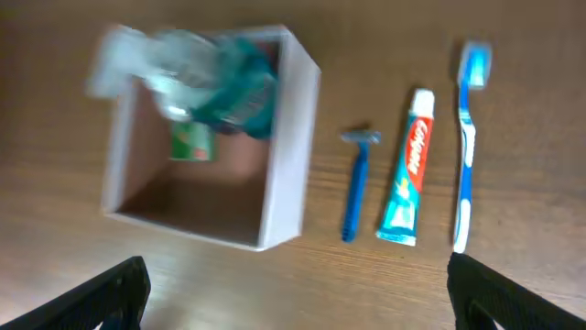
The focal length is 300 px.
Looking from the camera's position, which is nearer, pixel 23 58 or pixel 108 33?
pixel 108 33

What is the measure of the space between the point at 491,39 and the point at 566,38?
0.06 meters

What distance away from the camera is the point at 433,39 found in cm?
30.0

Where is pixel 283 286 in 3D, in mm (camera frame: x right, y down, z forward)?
(-8, 140, 340)

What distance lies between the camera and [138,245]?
1.399 feet

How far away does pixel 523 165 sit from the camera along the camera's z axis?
0.865 feet

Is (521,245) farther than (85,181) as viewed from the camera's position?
No

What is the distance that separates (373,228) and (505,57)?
20.6 centimetres

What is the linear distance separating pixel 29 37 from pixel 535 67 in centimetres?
81.0

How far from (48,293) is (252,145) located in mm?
449

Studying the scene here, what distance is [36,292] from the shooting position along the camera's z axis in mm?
506

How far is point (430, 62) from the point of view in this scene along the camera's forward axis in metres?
0.30

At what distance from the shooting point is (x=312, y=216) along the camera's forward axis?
0.33 meters

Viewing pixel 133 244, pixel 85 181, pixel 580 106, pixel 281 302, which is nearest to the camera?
pixel 580 106

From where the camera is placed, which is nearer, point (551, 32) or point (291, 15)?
point (551, 32)

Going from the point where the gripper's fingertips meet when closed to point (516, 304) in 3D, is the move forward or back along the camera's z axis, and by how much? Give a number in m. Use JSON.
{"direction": "back", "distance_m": 0.029}

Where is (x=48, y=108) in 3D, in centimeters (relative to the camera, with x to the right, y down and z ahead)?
(-44.1, -10.0, 53.5)

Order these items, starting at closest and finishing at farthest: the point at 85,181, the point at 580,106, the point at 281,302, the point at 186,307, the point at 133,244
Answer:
the point at 580,106
the point at 281,302
the point at 186,307
the point at 133,244
the point at 85,181

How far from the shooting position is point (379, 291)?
30.1 cm

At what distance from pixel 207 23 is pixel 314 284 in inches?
14.49

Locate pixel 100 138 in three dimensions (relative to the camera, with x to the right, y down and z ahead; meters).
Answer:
(-0.306, -0.040, 0.475)

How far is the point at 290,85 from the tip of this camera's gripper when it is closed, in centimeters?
20.5

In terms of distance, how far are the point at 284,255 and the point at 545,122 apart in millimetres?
285

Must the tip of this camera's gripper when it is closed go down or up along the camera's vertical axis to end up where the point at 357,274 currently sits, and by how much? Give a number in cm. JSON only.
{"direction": "down", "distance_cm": 8.1}

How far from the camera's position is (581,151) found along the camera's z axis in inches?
9.82

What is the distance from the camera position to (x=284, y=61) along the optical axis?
0.838 feet

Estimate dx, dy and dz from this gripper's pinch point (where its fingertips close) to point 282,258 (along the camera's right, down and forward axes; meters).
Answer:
(-0.009, 0.075, 0.248)
